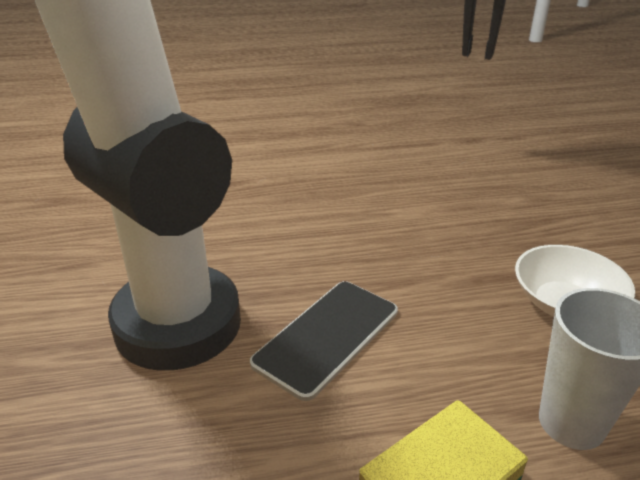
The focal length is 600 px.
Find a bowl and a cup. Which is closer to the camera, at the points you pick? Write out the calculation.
Bowl: at (567, 274), depth: about 62.5 cm
Cup: at (587, 372), depth: about 40.8 cm
Depths: 40.8 < 62.5
Closer to the camera: cup
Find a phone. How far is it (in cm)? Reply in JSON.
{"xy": [323, 340], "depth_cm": 54.7}
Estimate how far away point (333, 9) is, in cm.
155.4
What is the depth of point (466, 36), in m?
0.75
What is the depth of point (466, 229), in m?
0.71
